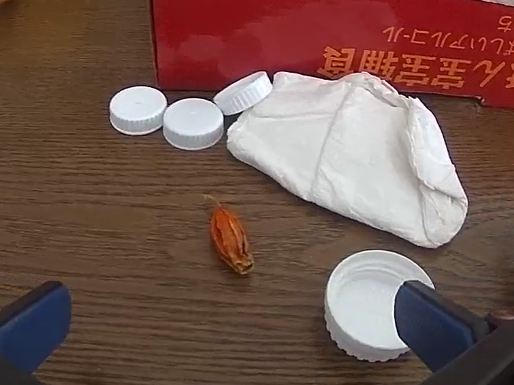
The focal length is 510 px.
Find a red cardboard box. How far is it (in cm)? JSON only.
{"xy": [219, 30], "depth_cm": 24.6}
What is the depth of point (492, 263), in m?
0.197
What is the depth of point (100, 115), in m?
0.260
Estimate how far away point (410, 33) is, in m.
0.243
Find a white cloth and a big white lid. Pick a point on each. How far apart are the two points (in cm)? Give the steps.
White cloth: at (351, 146), depth ≈ 22.2 cm
Big white lid: at (363, 284), depth ≈ 17.6 cm
Gap in the image plane ≈ 5.1 cm
Depth gap = 22.2 - 17.6 = 4.6 cm
Straight-line distance = sqrt(gap in the image plane^2 + depth gap^2) = sqrt(5.1^2 + 4.6^2) = 6.9 cm
